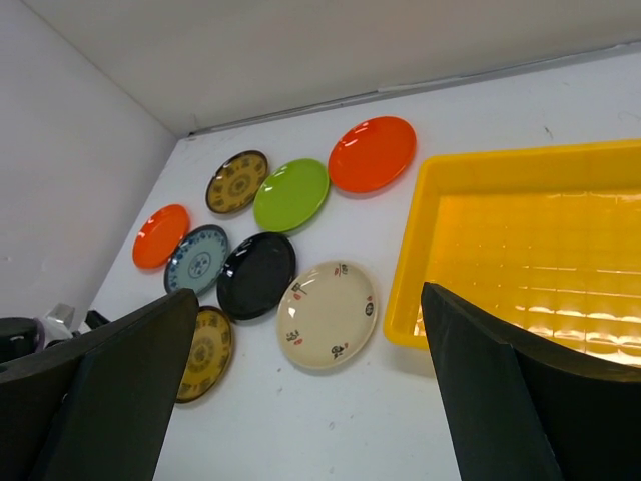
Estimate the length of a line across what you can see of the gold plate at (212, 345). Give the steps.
Physical size ≈ 12.9 cm
Edges: (199, 396), (220, 310)
Size in pixels = sqrt((220 - 199)^2 + (396 - 310)^2) = 89 px
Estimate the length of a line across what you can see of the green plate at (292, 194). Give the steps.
Physical size ≈ 15.0 cm
Edges: (260, 226), (322, 164)
Size in pixels = sqrt((322 - 260)^2 + (226 - 164)^2) = 88 px
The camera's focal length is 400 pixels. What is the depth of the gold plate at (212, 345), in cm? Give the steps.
Distance from the camera = focal length * physical size / size in pixels = 400 * 12.9 / 89 = 58.0 cm
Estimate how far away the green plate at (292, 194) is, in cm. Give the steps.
Distance from the camera = focal length * physical size / size in pixels = 400 * 15.0 / 88 = 68.2 cm
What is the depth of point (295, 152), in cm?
74.7
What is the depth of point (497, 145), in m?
0.542
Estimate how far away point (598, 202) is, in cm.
43.8
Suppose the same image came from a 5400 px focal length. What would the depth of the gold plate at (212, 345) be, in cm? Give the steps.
Distance from the camera = focal length * physical size / size in pixels = 5400 * 12.9 / 89 = 782.7 cm
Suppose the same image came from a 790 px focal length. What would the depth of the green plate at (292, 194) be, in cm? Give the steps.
Distance from the camera = focal length * physical size / size in pixels = 790 * 15.0 / 88 = 134.7 cm
